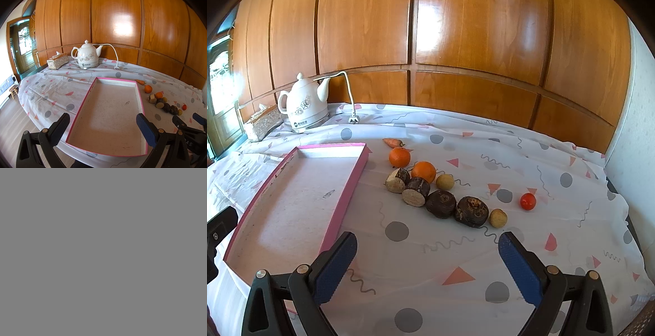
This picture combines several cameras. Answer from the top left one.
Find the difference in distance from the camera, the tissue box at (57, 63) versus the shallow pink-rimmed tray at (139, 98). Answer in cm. 28.2 centimetres.
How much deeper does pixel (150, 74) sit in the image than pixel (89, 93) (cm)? 17.6 centimetres.
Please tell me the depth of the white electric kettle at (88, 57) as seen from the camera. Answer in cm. 47.5 centimetres.
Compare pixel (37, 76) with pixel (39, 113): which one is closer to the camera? Pixel (39, 113).
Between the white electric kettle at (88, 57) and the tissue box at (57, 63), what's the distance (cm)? 28.4 centimetres.
